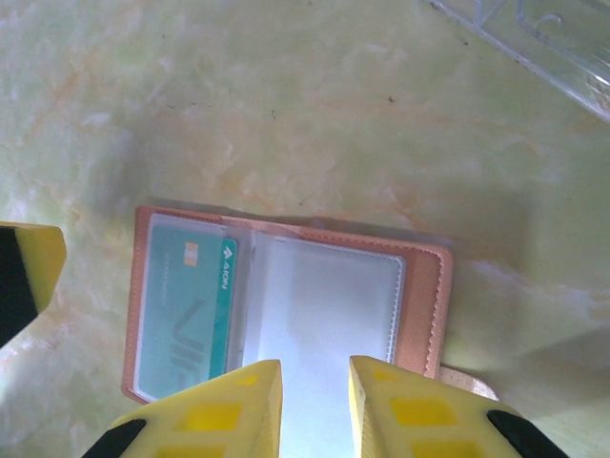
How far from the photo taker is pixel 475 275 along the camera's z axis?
4.90 inches

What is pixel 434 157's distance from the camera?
0.132m

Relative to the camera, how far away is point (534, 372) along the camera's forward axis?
0.116 m

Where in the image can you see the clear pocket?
[329,305]

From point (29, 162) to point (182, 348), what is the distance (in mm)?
198

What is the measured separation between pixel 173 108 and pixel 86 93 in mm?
83

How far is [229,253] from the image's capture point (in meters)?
0.165

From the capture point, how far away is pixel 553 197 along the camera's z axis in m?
0.114

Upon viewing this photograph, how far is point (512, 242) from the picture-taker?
119 mm

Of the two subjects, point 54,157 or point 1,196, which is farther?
point 1,196

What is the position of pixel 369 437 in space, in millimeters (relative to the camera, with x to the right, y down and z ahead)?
(11, 37, 66)

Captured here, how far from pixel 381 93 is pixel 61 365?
25.9 centimetres

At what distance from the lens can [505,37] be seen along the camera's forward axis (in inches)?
4.77

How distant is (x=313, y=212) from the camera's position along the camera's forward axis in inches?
6.09

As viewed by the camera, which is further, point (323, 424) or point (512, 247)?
point (323, 424)

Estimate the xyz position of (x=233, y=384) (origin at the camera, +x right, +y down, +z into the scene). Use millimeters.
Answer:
(-16, 32, 77)

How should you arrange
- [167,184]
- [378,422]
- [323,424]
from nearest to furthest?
1. [378,422]
2. [323,424]
3. [167,184]

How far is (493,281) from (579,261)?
0.025 m
